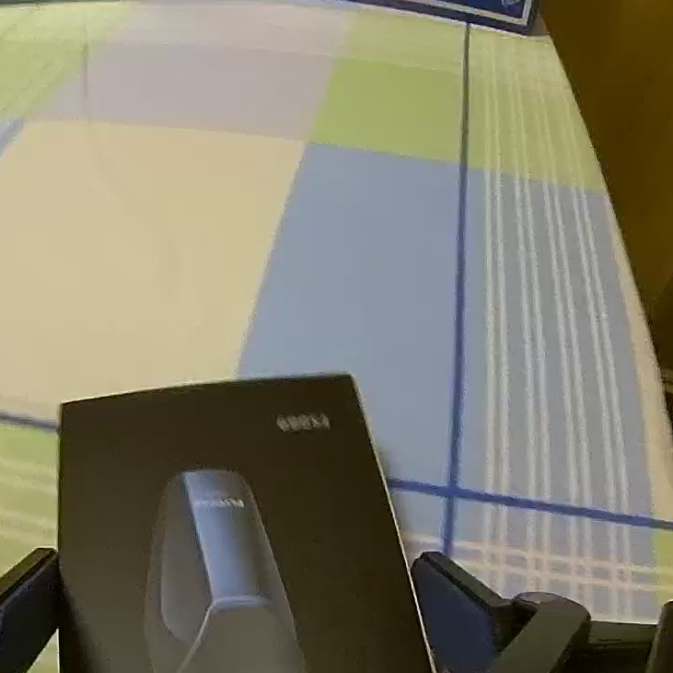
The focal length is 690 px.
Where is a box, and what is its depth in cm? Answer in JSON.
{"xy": [242, 609], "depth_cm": 12.2}
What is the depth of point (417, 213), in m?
0.28
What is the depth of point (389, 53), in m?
0.36
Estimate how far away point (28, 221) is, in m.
0.28
